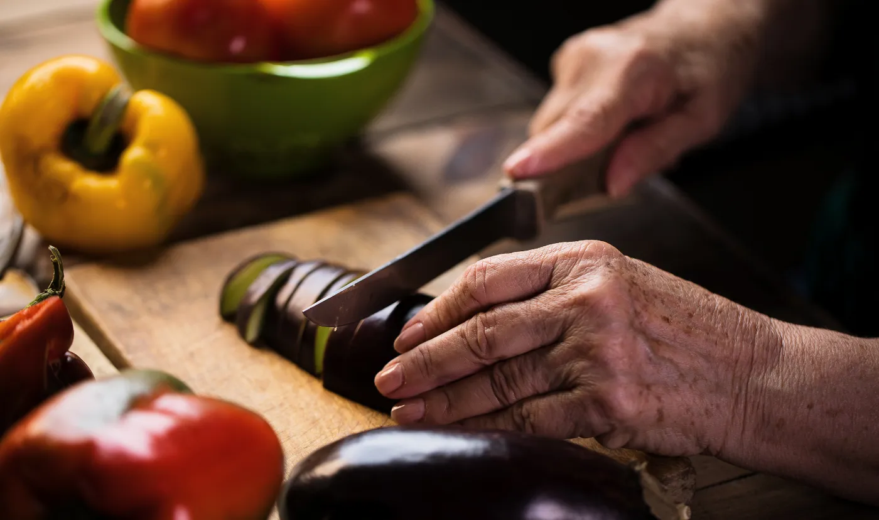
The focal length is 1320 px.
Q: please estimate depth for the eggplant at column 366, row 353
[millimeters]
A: Roughly 525 mm
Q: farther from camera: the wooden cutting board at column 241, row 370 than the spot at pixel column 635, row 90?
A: No
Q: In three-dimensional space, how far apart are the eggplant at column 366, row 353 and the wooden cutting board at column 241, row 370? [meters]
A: Roughly 0.061 m
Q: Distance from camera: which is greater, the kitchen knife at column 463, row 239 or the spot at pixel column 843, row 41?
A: The spot at pixel column 843, row 41
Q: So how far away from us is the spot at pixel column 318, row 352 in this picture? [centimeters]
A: Roughly 54.2 cm
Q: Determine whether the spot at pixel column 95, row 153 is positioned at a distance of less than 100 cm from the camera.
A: Yes
